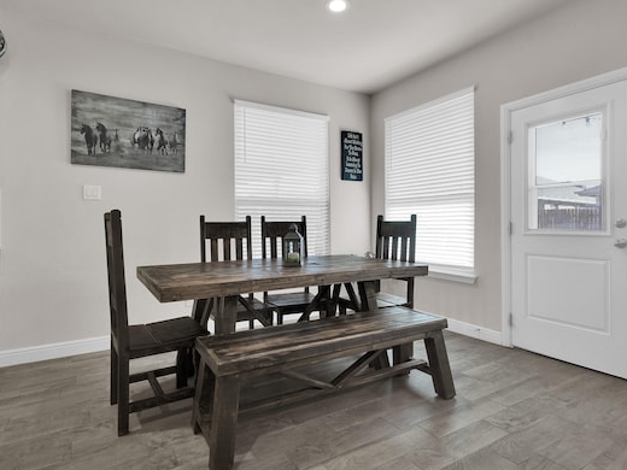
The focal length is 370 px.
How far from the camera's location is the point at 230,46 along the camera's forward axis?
10.9 ft

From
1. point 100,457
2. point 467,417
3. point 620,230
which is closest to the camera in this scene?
point 100,457

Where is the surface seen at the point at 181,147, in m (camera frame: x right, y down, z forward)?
(-1.23, -0.81, 3.40)

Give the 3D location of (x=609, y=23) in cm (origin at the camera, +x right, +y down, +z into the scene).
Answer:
(201, -144, 255)

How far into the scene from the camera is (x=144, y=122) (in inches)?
127

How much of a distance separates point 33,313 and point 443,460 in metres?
3.03

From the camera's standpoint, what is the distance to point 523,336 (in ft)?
10.2

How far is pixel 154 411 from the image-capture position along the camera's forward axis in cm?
207

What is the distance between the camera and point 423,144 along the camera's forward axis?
13.1 feet

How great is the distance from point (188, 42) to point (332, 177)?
2.00 meters

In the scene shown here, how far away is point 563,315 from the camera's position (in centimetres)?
286

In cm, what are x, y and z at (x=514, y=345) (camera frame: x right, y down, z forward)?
(169, 93, 317)

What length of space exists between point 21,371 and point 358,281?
2519 mm

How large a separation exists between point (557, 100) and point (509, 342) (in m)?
1.98

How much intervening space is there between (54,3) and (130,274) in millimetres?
2129

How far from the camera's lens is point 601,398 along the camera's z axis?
2.28m

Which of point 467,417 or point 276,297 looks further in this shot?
point 276,297

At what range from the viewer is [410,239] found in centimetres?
287

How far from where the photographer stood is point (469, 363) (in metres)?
2.83

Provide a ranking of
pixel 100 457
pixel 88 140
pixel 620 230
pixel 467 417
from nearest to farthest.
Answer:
pixel 100 457, pixel 467 417, pixel 620 230, pixel 88 140

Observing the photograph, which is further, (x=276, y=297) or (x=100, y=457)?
(x=276, y=297)

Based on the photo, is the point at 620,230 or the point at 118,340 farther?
the point at 620,230

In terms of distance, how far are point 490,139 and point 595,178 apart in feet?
2.98
